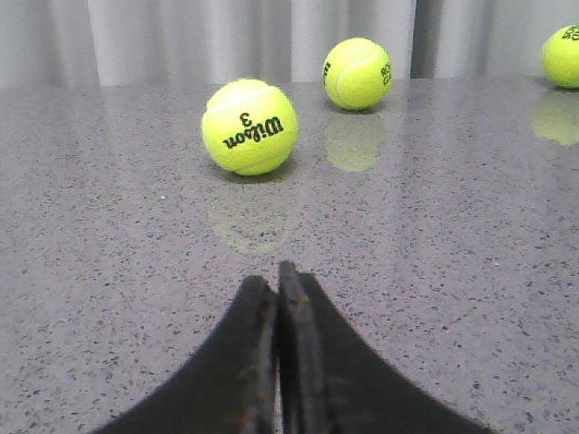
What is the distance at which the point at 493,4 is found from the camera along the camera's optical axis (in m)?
0.639

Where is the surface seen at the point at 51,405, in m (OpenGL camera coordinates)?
(-0.090, -0.071, -0.205)

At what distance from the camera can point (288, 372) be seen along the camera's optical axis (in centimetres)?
10.6

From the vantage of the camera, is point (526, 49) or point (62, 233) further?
point (526, 49)

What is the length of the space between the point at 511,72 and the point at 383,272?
1.638ft

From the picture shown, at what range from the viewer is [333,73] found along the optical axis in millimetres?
508

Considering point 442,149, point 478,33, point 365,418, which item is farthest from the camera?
point 478,33

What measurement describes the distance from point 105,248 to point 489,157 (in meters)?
0.289

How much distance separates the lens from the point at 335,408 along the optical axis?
0.229 ft

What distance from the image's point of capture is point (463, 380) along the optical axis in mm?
213

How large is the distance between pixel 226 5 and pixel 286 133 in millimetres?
307

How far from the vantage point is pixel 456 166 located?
402mm

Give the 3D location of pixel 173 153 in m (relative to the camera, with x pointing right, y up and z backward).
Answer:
(-0.096, 0.053, -0.442)

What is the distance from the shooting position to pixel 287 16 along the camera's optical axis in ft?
2.048

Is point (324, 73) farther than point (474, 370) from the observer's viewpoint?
Yes

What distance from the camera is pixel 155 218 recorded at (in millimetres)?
338

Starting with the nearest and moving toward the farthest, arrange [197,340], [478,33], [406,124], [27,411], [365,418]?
[365,418]
[27,411]
[197,340]
[406,124]
[478,33]

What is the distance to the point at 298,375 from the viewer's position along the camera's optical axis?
92mm

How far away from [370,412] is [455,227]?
26.7 centimetres

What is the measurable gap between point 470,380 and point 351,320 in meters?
0.055

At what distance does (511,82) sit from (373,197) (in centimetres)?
36.0

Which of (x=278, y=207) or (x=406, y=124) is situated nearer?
(x=278, y=207)

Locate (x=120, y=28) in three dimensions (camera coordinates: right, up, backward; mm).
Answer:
(-200, 223, -620)
